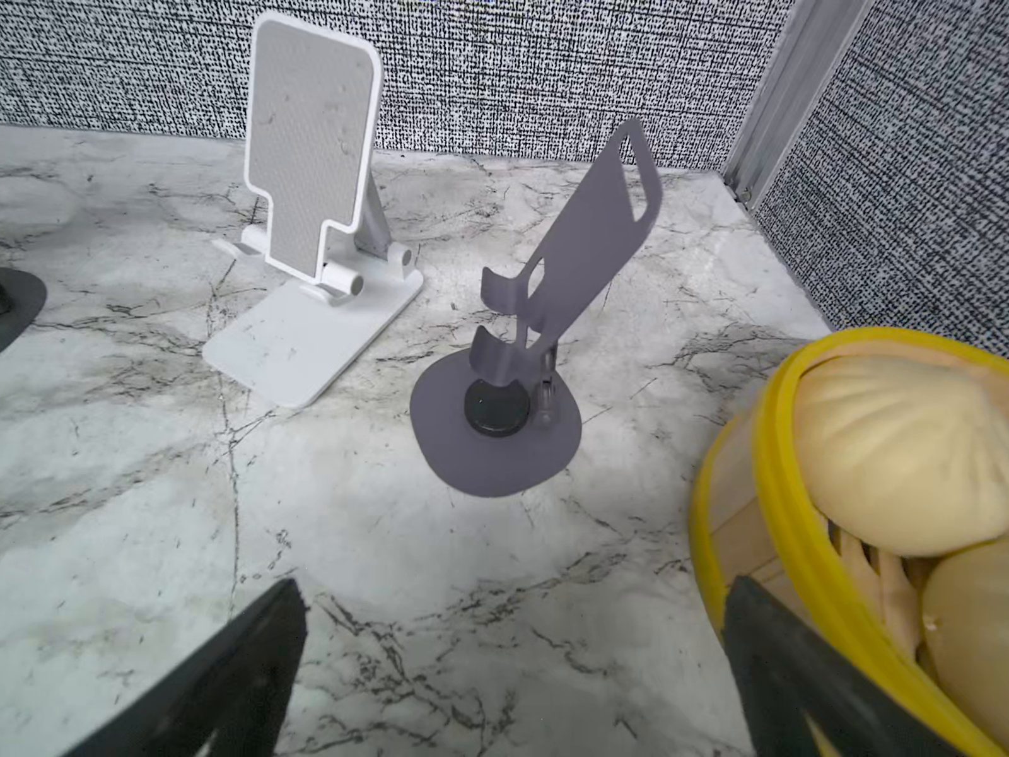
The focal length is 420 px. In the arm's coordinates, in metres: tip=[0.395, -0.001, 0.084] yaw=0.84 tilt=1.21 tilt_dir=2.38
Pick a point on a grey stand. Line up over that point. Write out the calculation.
Grey stand: pixel (494, 405)
Going straight down, the gripper lands at: (487, 669)
Gap right in the picture ≈ -0.001 m
Gap up in the picture ≈ 0.101 m
Picture right, in the arm's axes = (cos(yaw), sin(yaw)) = (cos(0.84), sin(0.84)) = (0.667, 0.745)
Picture up, in the arm's axes = (-sin(yaw), cos(yaw)) = (-0.745, 0.667)
Move = gap right × picture right + gap up × picture up = -0.001 × (0.667, 0.745) + 0.101 × (-0.745, 0.667) = (-0.076, 0.067) m
Goal = tip + move = (0.395, -0.001) + (-0.076, 0.067) = (0.319, 0.066) m
Length of the move = √((-0.076)² + 0.067²) = 0.101 m
Lined up before moving (within 0.02 m)? 0.101 ≥ 0.02, so no
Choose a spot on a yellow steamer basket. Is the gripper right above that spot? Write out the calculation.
Yellow steamer basket: pixel (758, 532)
Going straight down, the gripper lands at: (487, 669)
Gap right in the picture ≈ 0.086 m
Gap up in the picture ≈ 0.029 m
Picture right, in the arm's axes = (cos(yaw), sin(yaw)) = (cos(0.84), sin(0.84)) = (0.667, 0.745)
Picture up, in the arm's axes = (-sin(yaw), cos(yaw)) = (-0.745, 0.667)
Move = gap right × picture right + gap up × picture up = 0.086 × (0.667, 0.745) + 0.029 × (-0.745, 0.667) = (0.036, 0.083) m
Goal = tip + move = (0.395, -0.001) + (0.036, 0.083) = (0.431, 0.082) m
Length of the move = √(0.036² + 0.083²) = 0.090 m
Lined up (within 0.02 m)? 0.090 ≥ 0.02, so no
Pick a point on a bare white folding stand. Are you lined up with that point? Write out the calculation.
Bare white folding stand: pixel (296, 340)
Going straight down, the gripper lands at: (487, 669)
Gap right in the picture ≈ -0.104 m
Gap up in the picture ≈ 0.131 m
Picture right, in the arm's axes = (cos(yaw), sin(yaw)) = (cos(0.84), sin(0.84)) = (0.667, 0.745)
Picture up, in the arm's axes = (-sin(yaw), cos(yaw)) = (-0.745, 0.667)
Move = gap right × picture right + gap up × picture up = -0.104 × (0.667, 0.745) + 0.131 × (-0.745, 0.667) = (-0.167, 0.010) m
Goal = tip + move = (0.395, -0.001) + (-0.167, 0.010) = (0.228, 0.009) m
Length of the move = √((-0.167)² + 0.010²) = 0.167 m
Lined up (within 0.02 m)? 0.167 ≥ 0.02, so no
